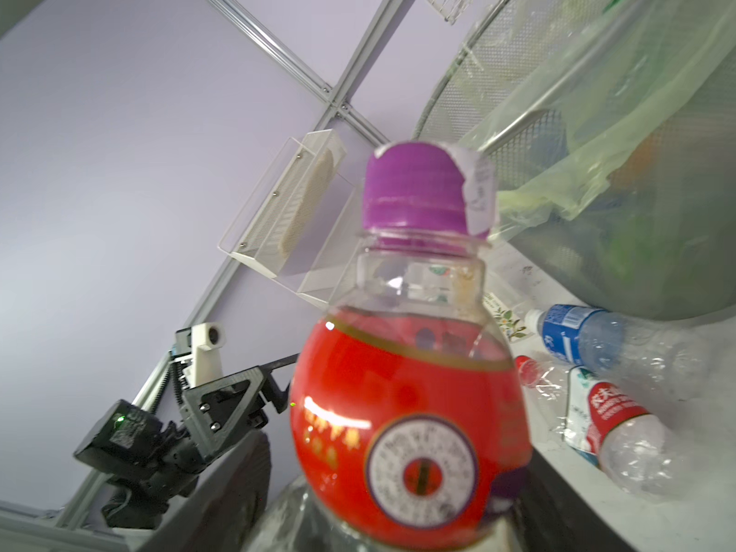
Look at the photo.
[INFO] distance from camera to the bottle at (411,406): 6 cm
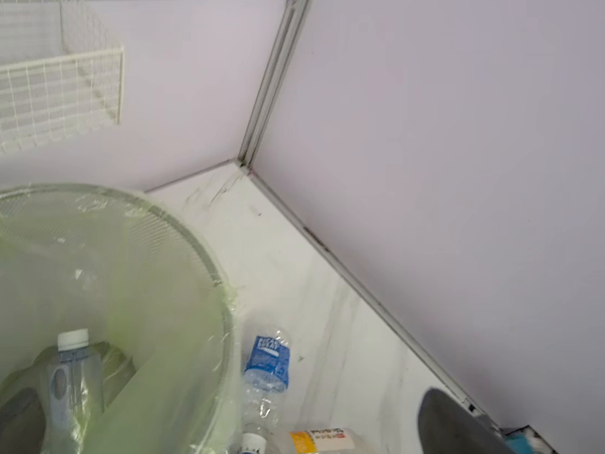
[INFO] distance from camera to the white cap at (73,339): 44 cm
